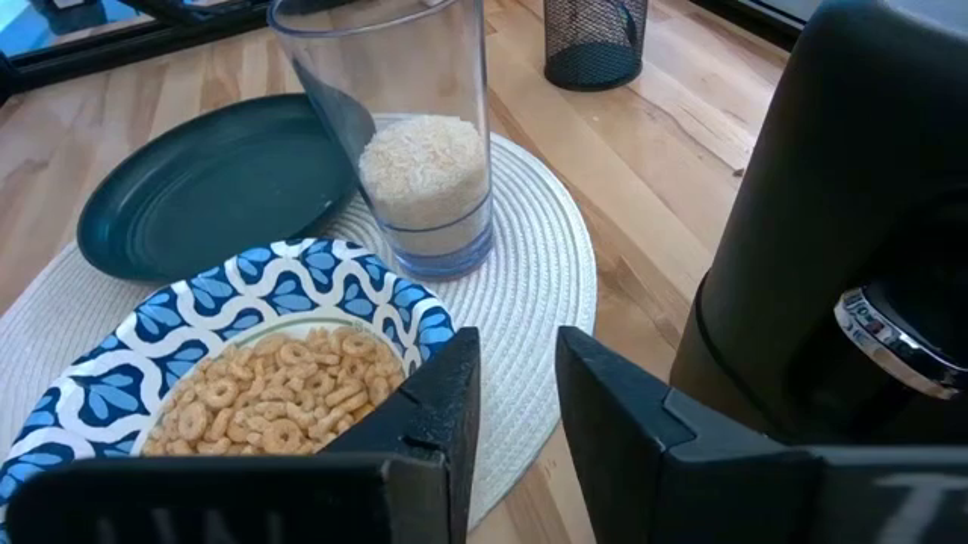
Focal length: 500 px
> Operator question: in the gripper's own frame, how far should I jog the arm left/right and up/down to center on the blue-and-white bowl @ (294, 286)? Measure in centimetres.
Go 11.2 cm to the left and 4.0 cm down.
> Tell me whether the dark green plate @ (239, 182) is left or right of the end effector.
Should be left.
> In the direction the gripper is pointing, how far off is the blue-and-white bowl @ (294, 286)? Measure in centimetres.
Close to 14.2 cm.
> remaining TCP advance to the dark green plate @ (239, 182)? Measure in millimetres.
Around 269 mm to go.
